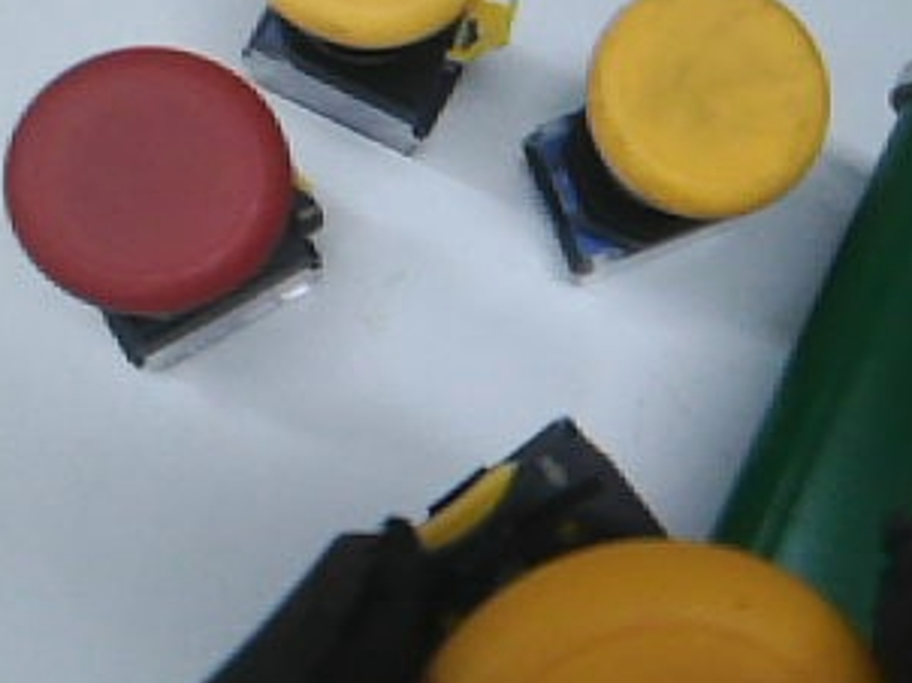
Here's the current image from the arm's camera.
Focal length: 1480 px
Q: From the camera, how far is the red button at (x=149, y=176)?
A: approximately 20.8 centimetres
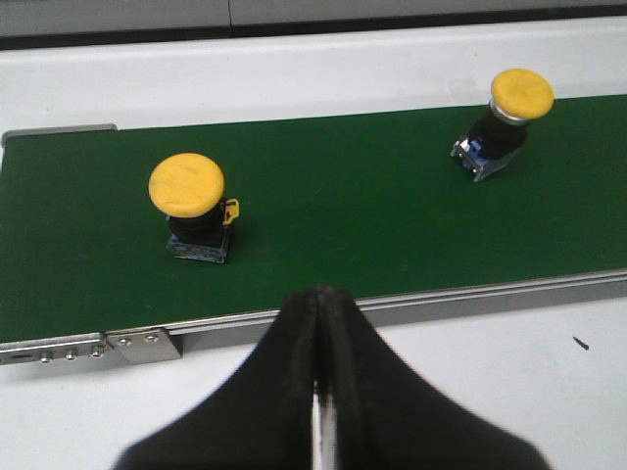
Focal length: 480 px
Q: From the camera, how far is the yellow button at (x=186, y=185)?
A: approximately 24.6 centimetres
